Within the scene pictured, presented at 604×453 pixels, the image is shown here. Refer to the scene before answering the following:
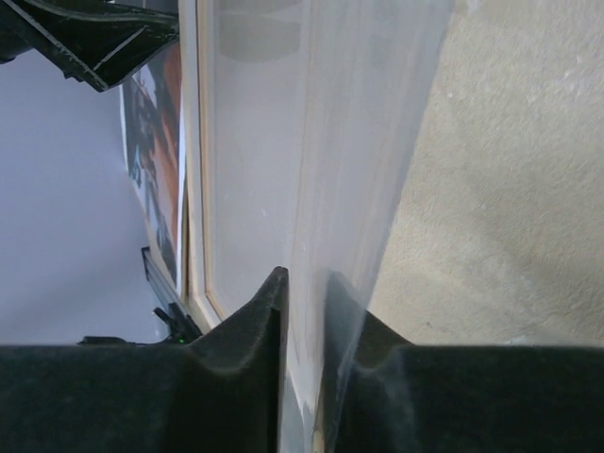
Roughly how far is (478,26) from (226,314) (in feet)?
1.175

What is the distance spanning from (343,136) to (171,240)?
41.9cm

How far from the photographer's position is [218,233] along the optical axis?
1.268 feet

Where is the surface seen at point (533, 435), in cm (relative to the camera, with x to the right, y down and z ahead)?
(1.7, 1.6, 3.0)

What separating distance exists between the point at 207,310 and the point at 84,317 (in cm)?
46.1

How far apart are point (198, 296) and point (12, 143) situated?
42.8 centimetres

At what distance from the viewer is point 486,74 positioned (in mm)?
130

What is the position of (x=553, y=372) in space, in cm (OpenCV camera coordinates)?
(2.1, 1.2, 3.3)

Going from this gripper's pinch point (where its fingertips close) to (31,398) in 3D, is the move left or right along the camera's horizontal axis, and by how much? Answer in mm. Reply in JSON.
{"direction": "left", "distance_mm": 21}

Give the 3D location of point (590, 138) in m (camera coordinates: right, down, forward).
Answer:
(0.077, -0.024, 0.108)

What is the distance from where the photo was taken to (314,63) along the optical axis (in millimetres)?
200

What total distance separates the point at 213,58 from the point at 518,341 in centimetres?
27.6

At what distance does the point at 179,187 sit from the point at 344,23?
324 millimetres

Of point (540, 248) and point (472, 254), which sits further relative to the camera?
point (472, 254)

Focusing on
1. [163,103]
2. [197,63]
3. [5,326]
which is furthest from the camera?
[5,326]

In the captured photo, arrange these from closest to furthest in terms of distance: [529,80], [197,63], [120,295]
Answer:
[529,80] < [197,63] < [120,295]

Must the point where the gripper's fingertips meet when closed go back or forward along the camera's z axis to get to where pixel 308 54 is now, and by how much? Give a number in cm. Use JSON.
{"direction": "forward", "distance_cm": 5.5}

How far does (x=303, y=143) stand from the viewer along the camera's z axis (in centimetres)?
22.6

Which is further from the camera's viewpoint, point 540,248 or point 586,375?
point 540,248

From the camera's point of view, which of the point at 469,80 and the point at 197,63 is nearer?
the point at 469,80

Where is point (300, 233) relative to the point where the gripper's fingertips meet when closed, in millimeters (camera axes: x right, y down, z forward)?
(-1, -13, 102)

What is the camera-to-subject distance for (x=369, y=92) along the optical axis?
170mm

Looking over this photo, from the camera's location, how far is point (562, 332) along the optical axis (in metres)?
0.126

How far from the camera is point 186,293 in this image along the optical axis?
0.565 meters

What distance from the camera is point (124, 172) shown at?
2.393 feet

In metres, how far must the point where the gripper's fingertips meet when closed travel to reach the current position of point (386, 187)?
0.056

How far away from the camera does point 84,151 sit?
683mm
